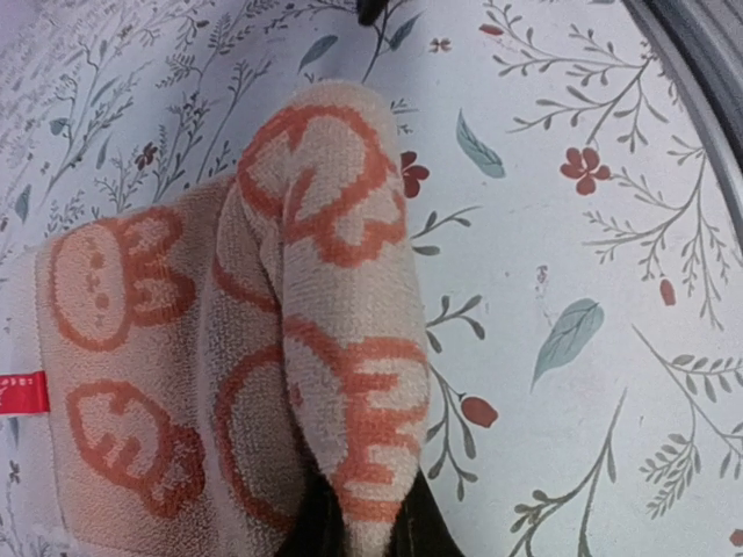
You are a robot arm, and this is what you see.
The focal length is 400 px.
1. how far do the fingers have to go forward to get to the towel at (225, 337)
about 20 mm
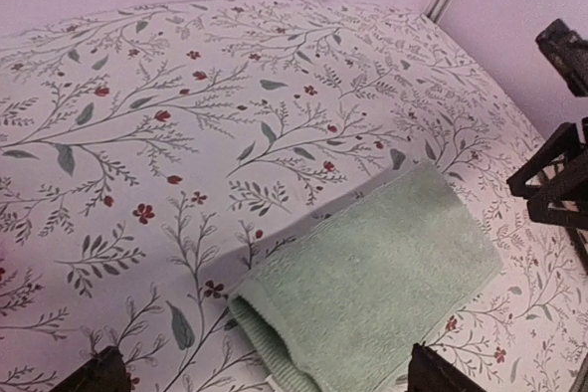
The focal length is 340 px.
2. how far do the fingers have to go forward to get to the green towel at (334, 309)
about 106 mm
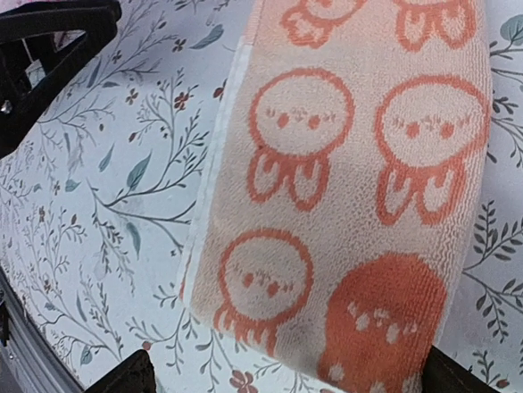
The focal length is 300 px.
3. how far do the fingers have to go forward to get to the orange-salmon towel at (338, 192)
about 53 mm
